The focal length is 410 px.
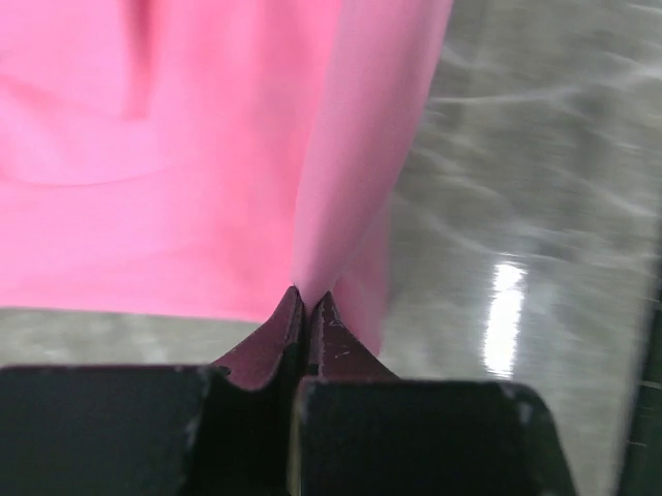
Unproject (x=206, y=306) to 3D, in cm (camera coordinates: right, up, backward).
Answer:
(-7.7, -3.5, -25.4)

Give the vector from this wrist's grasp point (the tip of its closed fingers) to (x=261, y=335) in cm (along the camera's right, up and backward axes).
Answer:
(-1.1, -0.3, 5.1)

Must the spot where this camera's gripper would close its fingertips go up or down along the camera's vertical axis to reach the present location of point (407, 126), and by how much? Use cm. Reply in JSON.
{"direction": "up", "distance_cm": 8.5}

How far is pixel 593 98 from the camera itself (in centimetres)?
20.0

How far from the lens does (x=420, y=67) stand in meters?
0.213

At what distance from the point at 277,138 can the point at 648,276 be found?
0.208 metres

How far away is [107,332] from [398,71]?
0.249m

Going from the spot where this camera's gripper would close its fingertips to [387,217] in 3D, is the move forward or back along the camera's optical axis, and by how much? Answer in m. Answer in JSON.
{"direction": "forward", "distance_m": 0.078}

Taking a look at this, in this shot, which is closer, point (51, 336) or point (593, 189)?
point (593, 189)

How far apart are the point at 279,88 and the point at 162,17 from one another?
0.263 feet

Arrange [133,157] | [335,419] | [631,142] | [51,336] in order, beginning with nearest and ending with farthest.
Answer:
[335,419] < [631,142] < [133,157] < [51,336]

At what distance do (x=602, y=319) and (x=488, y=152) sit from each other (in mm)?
106

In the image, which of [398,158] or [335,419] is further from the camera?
[398,158]

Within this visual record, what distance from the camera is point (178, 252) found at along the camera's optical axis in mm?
251

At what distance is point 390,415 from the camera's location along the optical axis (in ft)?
0.103

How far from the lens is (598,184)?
203mm

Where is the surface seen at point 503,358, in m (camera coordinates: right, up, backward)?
(0.095, -0.059, -0.221)

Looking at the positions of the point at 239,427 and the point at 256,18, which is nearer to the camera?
the point at 239,427

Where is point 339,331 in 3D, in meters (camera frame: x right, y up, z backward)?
(0.003, -0.020, -0.102)

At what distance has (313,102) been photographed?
0.226 metres

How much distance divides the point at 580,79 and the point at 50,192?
32.2cm

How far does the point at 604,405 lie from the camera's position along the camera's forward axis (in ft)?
0.697

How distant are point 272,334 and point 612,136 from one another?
201 mm

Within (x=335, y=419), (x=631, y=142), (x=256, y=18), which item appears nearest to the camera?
(x=335, y=419)

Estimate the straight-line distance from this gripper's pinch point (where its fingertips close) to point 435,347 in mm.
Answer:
110

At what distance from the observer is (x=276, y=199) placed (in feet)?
0.777

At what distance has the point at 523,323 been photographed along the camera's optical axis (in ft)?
0.713
